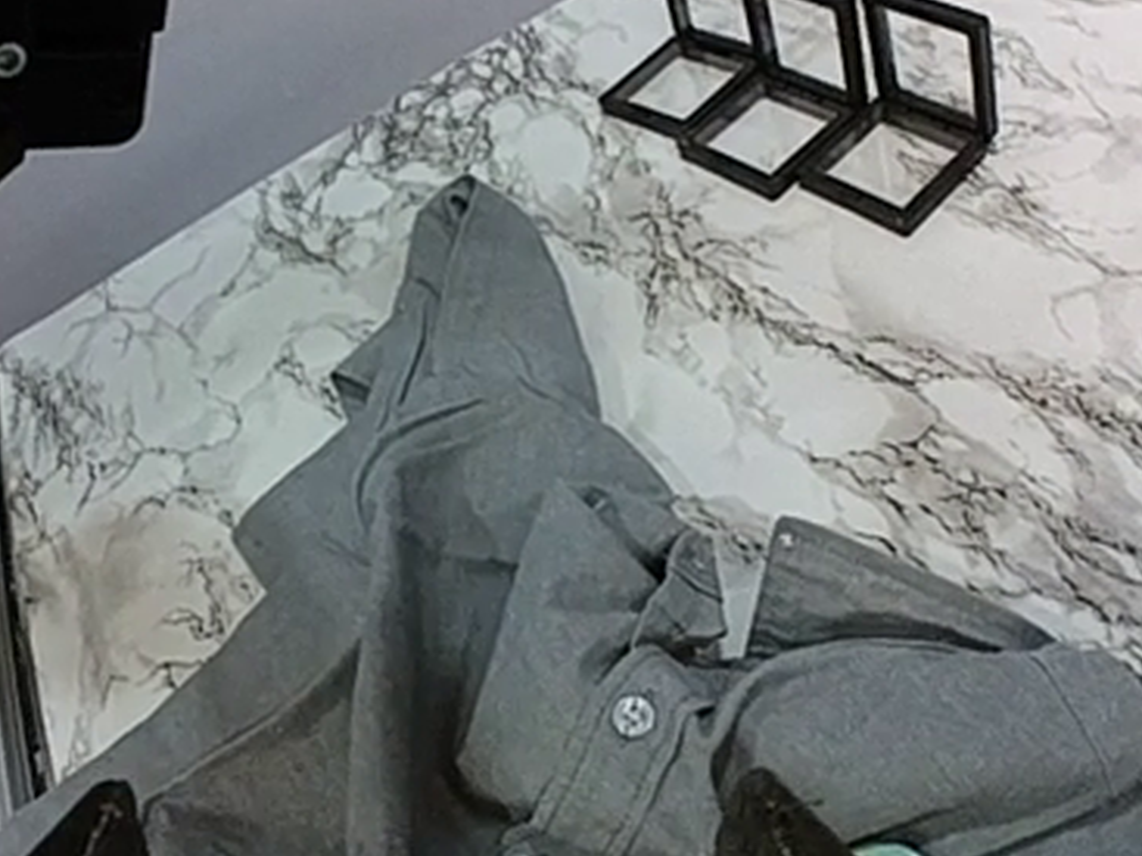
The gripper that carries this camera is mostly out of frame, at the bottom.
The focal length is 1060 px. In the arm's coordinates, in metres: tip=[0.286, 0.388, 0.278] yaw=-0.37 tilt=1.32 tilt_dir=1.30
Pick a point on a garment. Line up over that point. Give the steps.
Garment: pixel (430, 789)
Where the gripper would land: below the picture
Gap right in the picture ≈ -0.079 m
Gap up in the picture ≈ 0.097 m
Picture right, in the arm's axes = (cos(yaw), sin(yaw)) = (cos(-0.37), sin(-0.37)) = (0.932, -0.362)
Picture up, in the arm's axes = (-sin(yaw), cos(yaw)) = (0.362, 0.932)
Move = gap right × picture right + gap up × picture up = -0.079 × (0.932, -0.362) + 0.097 × (0.362, 0.932) = (-0.039, 0.119) m
New position = tip + move = (0.286, 0.388) + (-0.039, 0.119) = (0.247, 0.507) m
Length of the move = √((-0.039)² + 0.119²) = 0.125 m
Lined up to begin with (within 0.02 m)? 0.125 ≥ 0.02, so no
